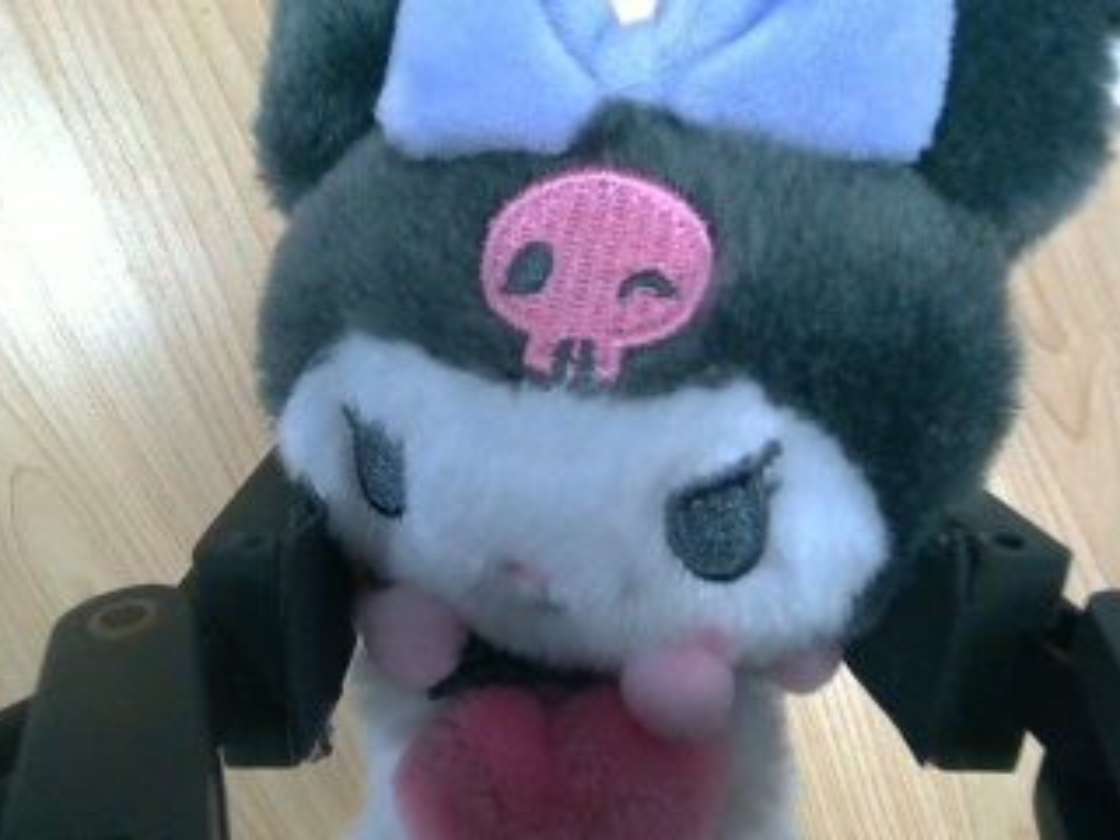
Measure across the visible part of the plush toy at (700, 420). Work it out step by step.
True size ≈ 6.4 cm
Edge pixels: (278, 420), (1006, 420)
Size in pixels = 1006 - 278 = 728 px
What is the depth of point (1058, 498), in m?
0.213
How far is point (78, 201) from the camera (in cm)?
21.0
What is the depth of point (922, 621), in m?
0.075
